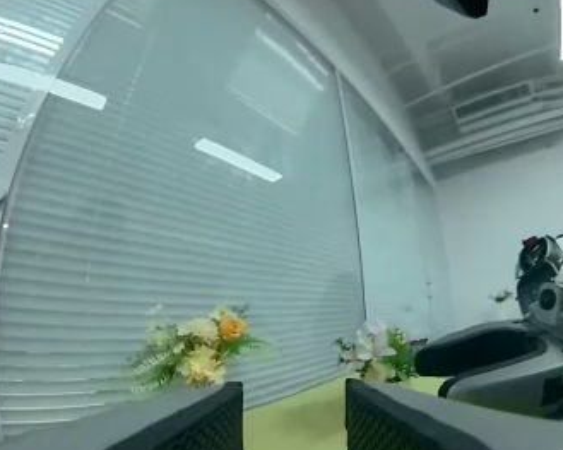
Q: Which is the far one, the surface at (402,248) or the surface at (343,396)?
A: The surface at (402,248).
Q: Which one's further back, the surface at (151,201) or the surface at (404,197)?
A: The surface at (404,197).
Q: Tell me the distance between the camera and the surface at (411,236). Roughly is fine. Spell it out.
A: One hundred seventy-two centimetres.
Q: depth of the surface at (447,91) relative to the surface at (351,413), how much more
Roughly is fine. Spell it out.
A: Two hundred thirty-eight centimetres.
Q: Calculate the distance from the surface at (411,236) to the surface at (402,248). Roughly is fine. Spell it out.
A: Twenty-seven centimetres.
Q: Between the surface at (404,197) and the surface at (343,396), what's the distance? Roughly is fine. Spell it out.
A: One hundred sixty-two centimetres.
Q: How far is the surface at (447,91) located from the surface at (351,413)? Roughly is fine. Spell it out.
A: Three hundred forty centimetres.
